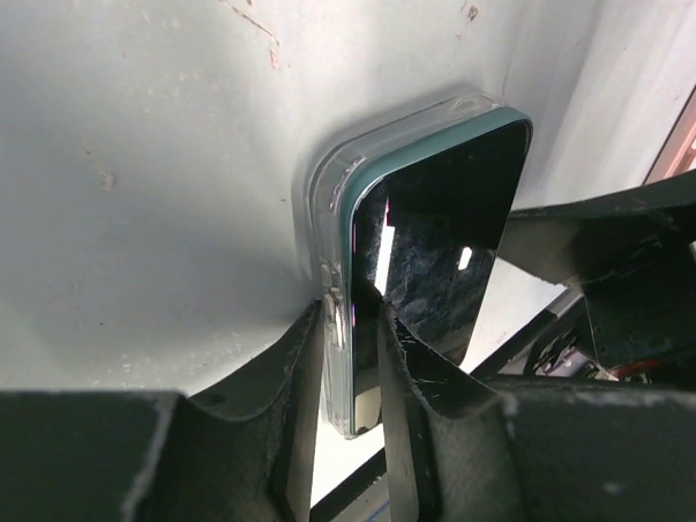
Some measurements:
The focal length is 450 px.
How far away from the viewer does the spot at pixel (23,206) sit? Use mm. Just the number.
76
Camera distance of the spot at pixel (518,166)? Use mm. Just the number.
143
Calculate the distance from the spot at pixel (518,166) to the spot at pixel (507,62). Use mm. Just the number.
36
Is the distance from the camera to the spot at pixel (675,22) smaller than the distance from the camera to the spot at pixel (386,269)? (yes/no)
No.
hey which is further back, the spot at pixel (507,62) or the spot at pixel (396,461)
spot at pixel (507,62)
